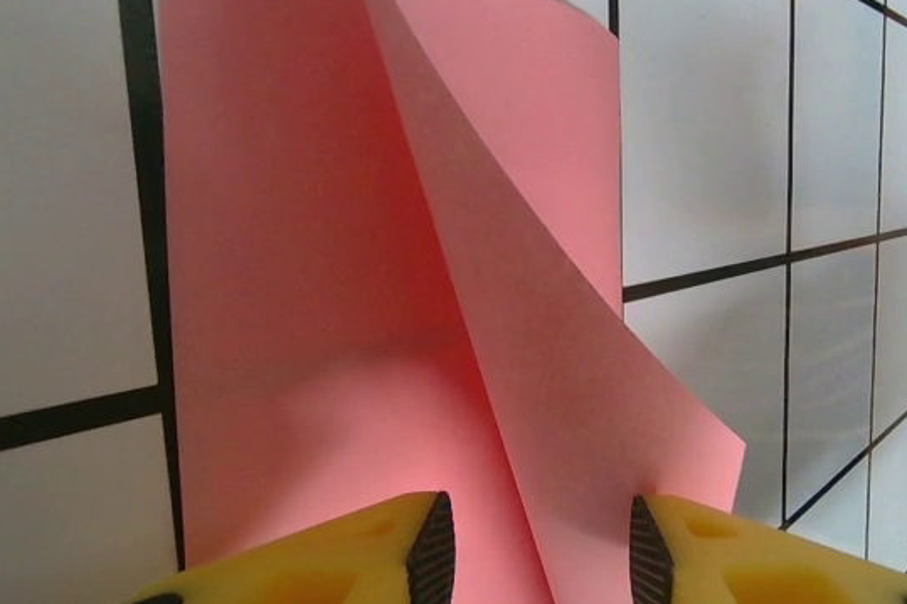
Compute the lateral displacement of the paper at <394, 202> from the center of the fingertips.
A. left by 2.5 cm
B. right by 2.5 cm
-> A
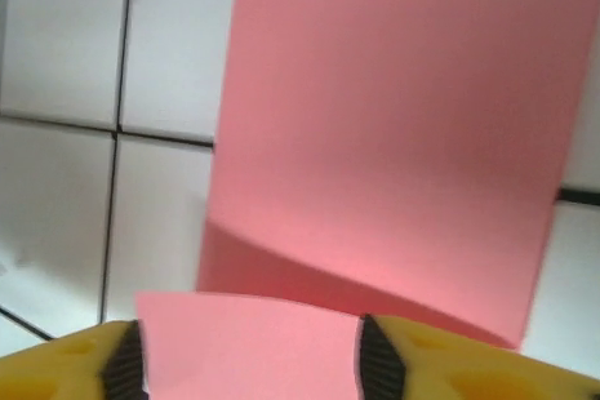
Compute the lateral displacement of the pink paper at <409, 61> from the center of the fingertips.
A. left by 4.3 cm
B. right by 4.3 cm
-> B
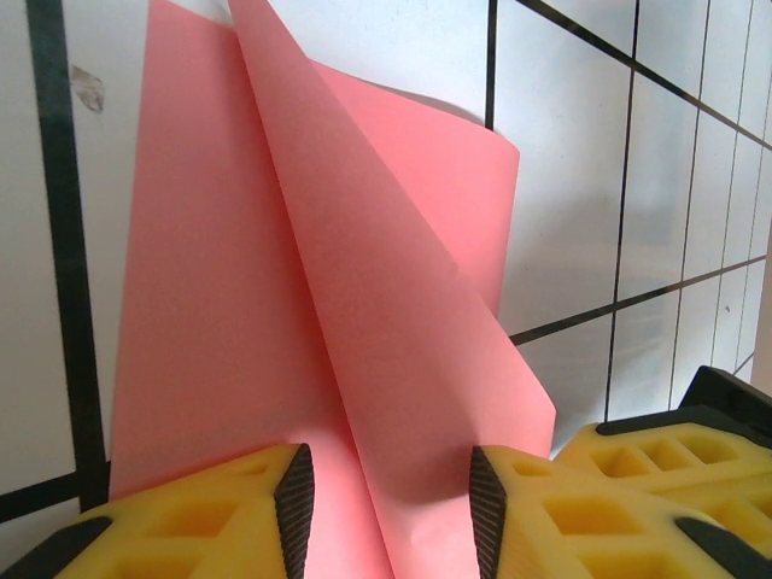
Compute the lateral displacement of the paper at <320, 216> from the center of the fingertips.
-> left by 1.3 cm
